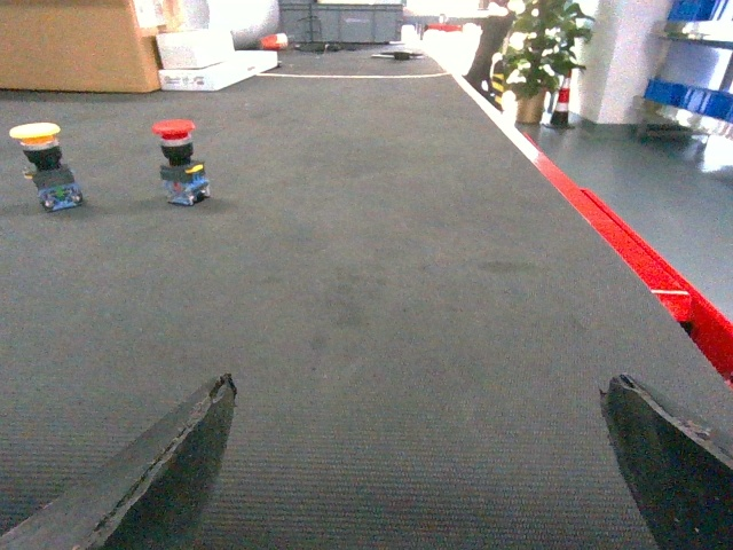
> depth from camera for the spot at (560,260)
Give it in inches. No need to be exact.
15
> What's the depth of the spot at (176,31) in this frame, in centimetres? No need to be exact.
121
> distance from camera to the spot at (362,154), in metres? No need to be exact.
0.67
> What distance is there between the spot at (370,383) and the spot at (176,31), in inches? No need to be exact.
52
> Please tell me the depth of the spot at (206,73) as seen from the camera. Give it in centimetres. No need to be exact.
113
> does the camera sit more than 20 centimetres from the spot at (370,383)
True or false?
True
